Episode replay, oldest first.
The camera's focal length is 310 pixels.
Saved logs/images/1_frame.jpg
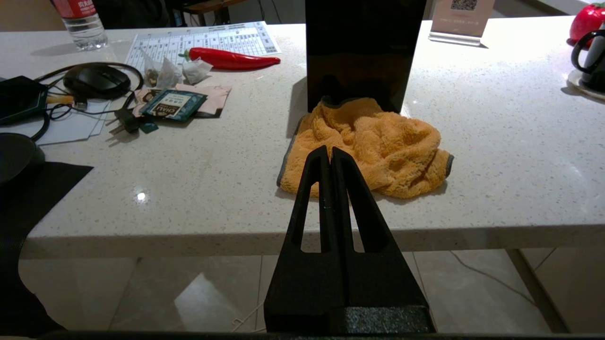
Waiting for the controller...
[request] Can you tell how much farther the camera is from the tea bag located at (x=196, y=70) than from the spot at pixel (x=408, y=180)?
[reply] Approx. 0.205 meters.
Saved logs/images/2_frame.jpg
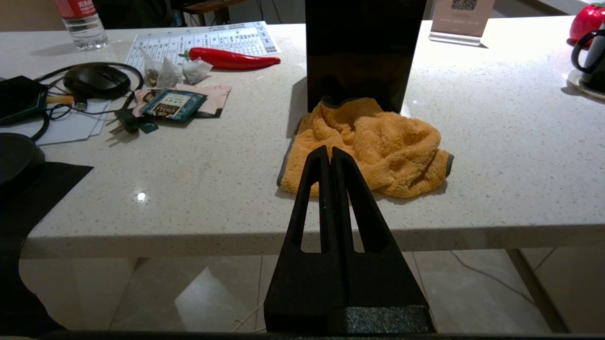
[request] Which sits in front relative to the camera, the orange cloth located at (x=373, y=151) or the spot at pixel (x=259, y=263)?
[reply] The orange cloth located at (x=373, y=151).
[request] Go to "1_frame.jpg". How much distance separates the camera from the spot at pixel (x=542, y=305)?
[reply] Approx. 1.062 meters.
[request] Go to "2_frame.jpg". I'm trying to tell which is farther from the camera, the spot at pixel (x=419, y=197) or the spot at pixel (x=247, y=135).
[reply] The spot at pixel (x=247, y=135).
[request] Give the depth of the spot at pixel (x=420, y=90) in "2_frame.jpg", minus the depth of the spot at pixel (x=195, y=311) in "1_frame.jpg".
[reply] -0.622 meters.
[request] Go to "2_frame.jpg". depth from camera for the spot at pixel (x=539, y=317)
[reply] Approx. 1.062 meters.
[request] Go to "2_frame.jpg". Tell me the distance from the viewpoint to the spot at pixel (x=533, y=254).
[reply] Approx. 1.074 meters.
